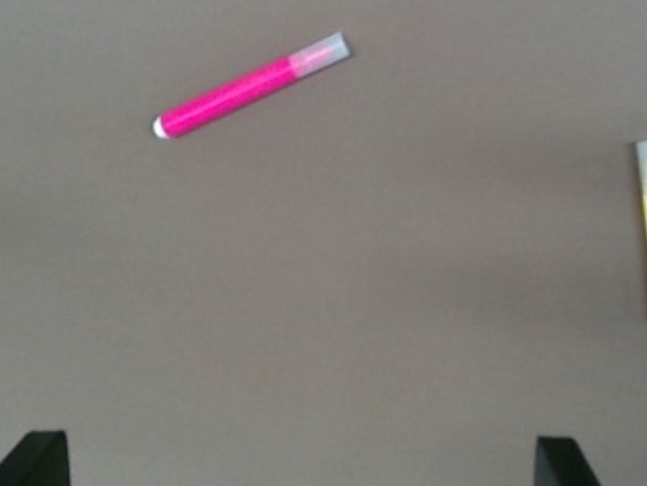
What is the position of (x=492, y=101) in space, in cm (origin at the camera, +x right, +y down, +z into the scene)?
(10.8, -9.0, 49.1)

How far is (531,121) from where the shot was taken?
494 mm

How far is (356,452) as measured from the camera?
0.58 meters

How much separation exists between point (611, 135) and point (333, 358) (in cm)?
23.9

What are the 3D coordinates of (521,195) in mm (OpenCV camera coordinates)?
(130, -32, 510)

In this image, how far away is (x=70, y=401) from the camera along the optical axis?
0.58 meters

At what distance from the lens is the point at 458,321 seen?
54.3 centimetres

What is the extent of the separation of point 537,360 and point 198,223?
249mm

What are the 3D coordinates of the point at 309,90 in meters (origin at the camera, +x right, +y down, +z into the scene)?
(-0.009, -0.097, 0.496)

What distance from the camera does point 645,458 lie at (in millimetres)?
569

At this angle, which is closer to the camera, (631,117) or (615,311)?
(631,117)

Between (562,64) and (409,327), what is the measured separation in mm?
203

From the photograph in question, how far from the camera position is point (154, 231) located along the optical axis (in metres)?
0.53

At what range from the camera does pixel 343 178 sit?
0.51 m

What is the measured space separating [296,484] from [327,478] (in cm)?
2.3

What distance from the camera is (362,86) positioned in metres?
0.49

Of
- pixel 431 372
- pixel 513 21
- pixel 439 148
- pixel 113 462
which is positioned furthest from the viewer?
pixel 113 462

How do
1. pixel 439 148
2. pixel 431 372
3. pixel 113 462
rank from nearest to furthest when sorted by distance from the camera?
pixel 439 148 → pixel 431 372 → pixel 113 462

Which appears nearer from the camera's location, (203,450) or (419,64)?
(419,64)

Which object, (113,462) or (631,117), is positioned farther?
(113,462)

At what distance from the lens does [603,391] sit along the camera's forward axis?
0.55 meters

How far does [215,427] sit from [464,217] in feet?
0.76
